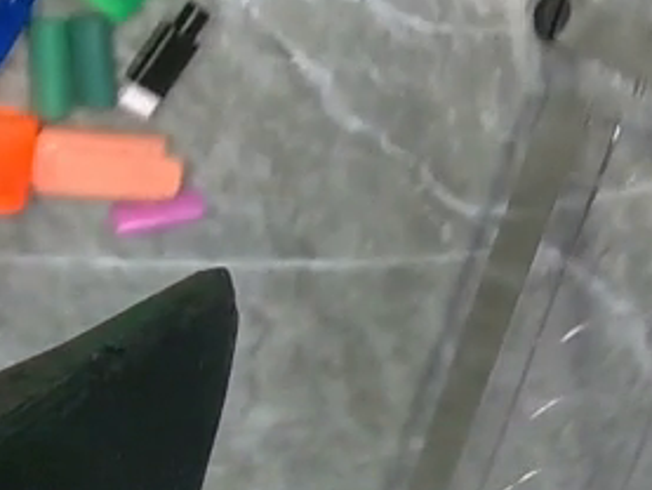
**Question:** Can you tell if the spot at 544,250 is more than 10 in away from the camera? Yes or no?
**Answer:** Yes.

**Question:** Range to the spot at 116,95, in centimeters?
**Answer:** It's about 31.7 cm away.

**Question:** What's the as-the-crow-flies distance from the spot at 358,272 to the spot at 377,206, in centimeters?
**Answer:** My estimate is 2.9 cm.

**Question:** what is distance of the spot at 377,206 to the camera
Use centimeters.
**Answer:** Its depth is about 37.3 cm.

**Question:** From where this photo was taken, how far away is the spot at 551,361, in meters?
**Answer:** Somewhere near 0.440 m.

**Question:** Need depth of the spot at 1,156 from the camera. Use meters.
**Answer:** The camera is 0.308 m from the spot at 1,156.

